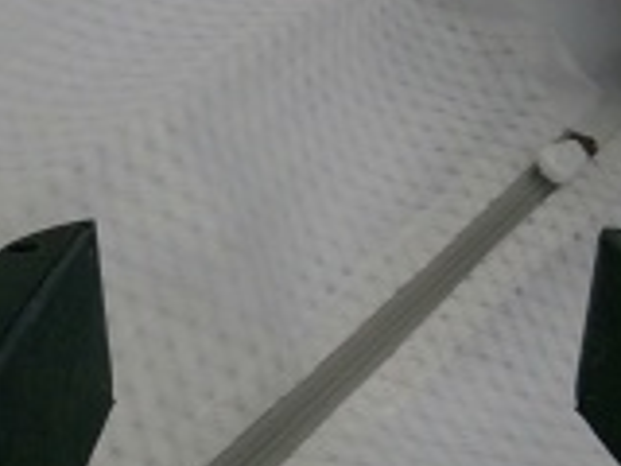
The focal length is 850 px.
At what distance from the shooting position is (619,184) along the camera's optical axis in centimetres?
24.7

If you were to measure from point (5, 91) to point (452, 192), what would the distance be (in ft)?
0.384

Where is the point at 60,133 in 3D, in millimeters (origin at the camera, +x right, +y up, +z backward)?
(-60, 23, -203)

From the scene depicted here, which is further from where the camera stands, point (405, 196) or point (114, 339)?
point (405, 196)

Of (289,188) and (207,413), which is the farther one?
(289,188)

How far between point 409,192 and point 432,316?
1.44 inches

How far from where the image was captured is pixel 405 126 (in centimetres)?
24.0

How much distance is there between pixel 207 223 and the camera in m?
0.203

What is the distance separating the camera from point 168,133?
21.3 centimetres

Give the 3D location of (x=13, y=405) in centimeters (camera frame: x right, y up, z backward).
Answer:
(-2.8, -1.6, -7.8)

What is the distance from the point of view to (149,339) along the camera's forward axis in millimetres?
184

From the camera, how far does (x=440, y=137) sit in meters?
0.241

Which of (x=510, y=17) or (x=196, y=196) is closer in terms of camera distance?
(x=196, y=196)

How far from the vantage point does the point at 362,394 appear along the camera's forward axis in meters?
0.193

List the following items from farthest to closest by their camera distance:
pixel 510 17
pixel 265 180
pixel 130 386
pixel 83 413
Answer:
pixel 510 17
pixel 265 180
pixel 130 386
pixel 83 413

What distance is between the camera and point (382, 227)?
0.219 m

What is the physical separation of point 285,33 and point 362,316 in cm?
8.8

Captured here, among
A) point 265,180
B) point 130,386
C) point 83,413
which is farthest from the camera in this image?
point 265,180

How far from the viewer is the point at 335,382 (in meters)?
0.192

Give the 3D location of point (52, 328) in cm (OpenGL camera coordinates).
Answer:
(-2.8, -1.0, -9.0)

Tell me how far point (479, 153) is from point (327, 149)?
1.78 inches

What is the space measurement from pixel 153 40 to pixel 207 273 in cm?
7.0
